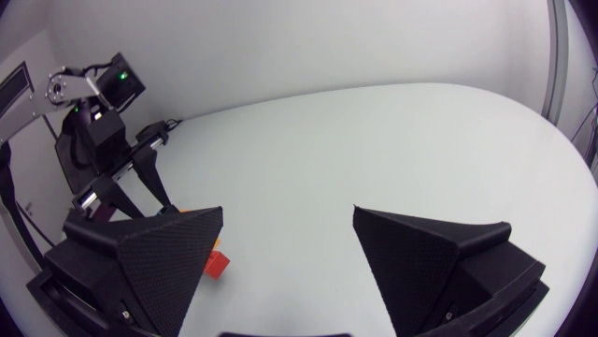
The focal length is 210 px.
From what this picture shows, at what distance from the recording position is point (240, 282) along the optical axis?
10.79 inches

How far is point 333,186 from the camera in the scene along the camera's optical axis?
0.368 metres

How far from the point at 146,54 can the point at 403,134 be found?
113.2 centimetres

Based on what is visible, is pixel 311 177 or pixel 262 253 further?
pixel 311 177

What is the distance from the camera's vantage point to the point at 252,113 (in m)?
0.742

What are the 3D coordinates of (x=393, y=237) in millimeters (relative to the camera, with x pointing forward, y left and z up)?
(72, -40, -31)

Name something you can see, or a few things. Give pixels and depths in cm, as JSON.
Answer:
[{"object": "red brick", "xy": [218, 263], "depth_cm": 21.6}]

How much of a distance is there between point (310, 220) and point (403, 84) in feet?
1.707

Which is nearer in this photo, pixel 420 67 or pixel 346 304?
pixel 346 304

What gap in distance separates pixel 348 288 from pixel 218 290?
0.641ft

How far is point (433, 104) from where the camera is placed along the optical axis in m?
0.452

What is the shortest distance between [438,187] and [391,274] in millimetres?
292

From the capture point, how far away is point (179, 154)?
2.293 feet

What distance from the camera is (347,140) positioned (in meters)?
0.455

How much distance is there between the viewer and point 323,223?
0.317 meters

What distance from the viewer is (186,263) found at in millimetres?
70

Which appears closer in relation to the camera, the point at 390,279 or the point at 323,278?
the point at 390,279

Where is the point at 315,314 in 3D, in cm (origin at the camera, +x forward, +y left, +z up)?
(21.1, -3.0, -19.3)
